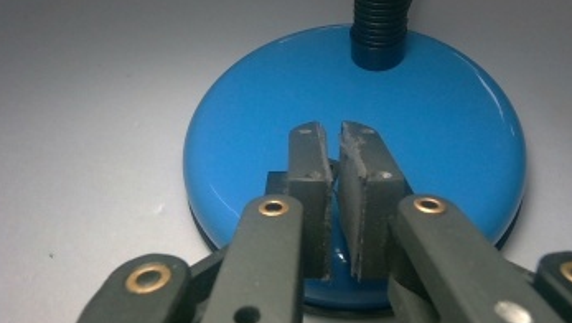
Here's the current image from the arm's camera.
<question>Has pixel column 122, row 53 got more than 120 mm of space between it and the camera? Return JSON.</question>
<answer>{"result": true}</answer>
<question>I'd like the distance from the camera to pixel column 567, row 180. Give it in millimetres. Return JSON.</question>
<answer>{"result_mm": 139}</answer>
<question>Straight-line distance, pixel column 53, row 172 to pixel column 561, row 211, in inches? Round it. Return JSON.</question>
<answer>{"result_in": 9}</answer>
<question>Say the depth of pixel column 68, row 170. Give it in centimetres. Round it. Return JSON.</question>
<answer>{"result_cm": 18}</answer>
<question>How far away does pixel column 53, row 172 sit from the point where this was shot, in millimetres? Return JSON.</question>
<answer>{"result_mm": 177}</answer>
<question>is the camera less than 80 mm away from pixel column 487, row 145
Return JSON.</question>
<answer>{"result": false}</answer>
